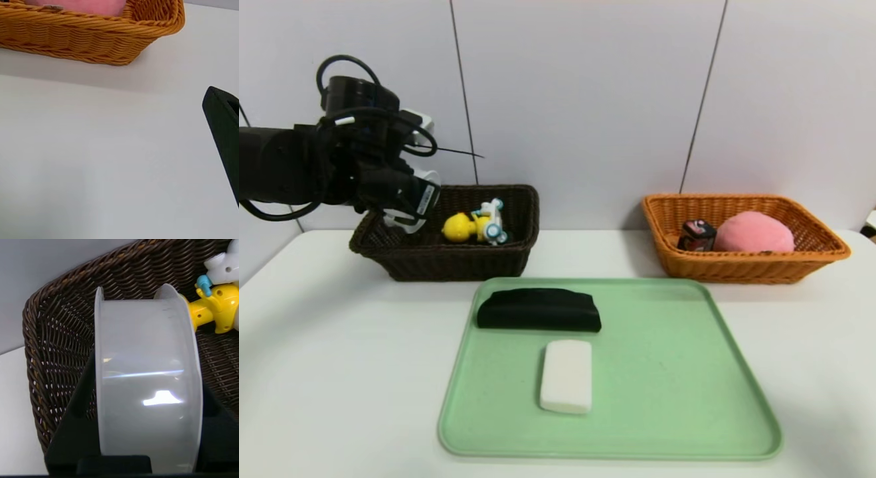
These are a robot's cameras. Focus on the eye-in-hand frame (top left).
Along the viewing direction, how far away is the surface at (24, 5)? 30.7 cm
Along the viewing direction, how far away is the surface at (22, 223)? 26.8 cm
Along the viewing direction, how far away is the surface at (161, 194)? 32.1 cm
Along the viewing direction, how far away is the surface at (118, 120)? 36.4 cm
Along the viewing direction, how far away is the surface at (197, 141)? 37.2 cm
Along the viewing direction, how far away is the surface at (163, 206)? 31.4 cm
